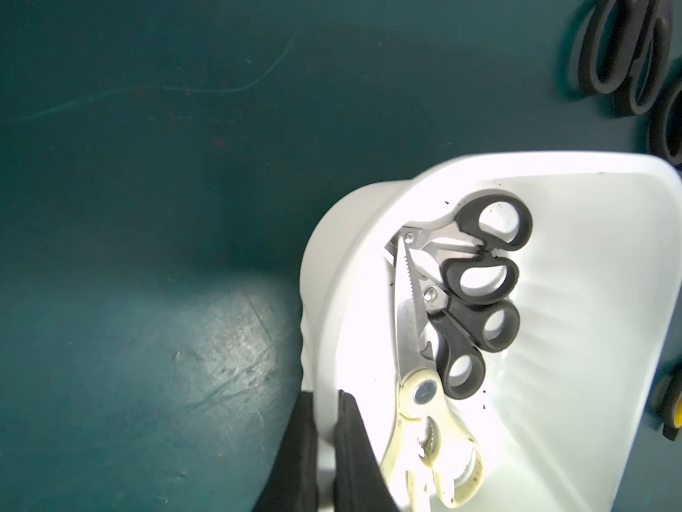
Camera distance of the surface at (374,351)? Around 15.9 cm.
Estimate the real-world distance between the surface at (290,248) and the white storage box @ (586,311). Around 15.6 cm.
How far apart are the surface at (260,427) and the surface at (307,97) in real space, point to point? Around 16.0 cm.
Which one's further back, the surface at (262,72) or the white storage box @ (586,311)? The white storage box @ (586,311).
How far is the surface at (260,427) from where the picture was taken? Around 15.5 cm.
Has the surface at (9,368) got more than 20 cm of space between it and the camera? Nope.
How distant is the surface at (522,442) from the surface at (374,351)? Around 12.1 cm.
